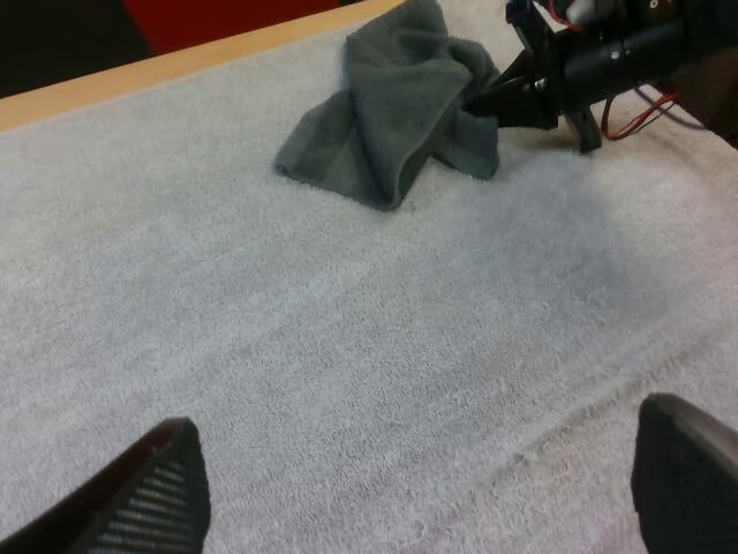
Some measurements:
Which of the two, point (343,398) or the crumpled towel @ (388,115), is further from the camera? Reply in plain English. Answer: I think the crumpled towel @ (388,115).
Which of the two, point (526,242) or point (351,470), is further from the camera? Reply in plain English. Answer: I think point (526,242).
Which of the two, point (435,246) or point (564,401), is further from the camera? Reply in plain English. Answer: I think point (435,246).
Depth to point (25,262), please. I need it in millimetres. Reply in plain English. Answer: The camera is 483mm from point (25,262).
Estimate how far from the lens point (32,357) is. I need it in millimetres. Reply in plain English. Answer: Somewhere near 438mm.
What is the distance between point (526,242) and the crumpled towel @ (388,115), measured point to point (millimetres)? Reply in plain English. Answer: About 161mm.
